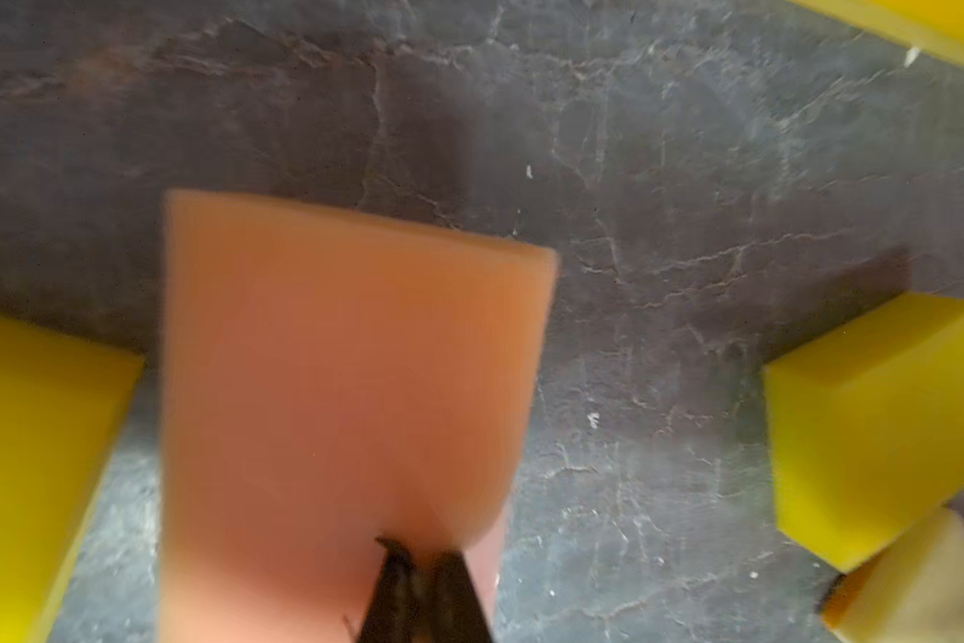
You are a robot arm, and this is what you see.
Which edge of the yellow sponge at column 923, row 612, right or left as the camera sees it, should a person grab to hold it at the end farthest from the gripper?
=> right
To nudge the yellow sponge with the gripper, which way should the gripper head, left or right, from the camera's view?
=> right
Is the gripper's left side, from the camera's view, the side facing the yellow block at column 875, row 397?
=> no
